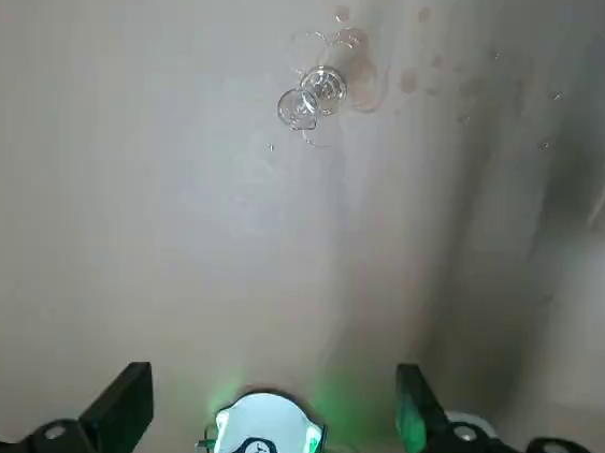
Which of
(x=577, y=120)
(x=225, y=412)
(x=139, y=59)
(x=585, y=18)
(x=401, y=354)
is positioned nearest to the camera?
(x=585, y=18)

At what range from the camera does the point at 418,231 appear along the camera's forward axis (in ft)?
1.920

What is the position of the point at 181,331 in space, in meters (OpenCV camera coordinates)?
(-0.205, 0.177, 0.698)

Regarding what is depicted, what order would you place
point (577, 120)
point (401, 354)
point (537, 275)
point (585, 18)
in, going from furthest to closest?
point (401, 354) → point (537, 275) → point (577, 120) → point (585, 18)

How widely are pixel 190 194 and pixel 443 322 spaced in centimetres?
42.5

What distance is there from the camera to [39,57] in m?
0.560

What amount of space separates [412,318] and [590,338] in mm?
262

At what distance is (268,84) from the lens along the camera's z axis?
53.8 centimetres

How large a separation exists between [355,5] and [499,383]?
59.6cm

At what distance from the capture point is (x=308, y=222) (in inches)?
23.64

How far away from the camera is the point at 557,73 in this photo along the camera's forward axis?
49.5 cm

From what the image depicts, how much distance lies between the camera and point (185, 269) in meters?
0.654

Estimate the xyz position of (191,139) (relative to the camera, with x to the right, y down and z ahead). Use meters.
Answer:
(-0.153, -0.121, 0.576)

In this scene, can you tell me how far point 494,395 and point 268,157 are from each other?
0.525 metres

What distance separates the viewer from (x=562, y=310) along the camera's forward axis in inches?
23.70

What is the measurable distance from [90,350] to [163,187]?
35.7 cm

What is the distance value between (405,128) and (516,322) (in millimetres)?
338

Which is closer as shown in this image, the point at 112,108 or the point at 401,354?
the point at 112,108

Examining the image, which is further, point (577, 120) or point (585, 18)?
point (577, 120)

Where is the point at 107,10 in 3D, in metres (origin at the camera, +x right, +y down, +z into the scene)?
(-0.247, -0.275, 0.528)

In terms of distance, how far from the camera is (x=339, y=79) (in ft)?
1.726

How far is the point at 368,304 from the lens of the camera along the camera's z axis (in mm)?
637
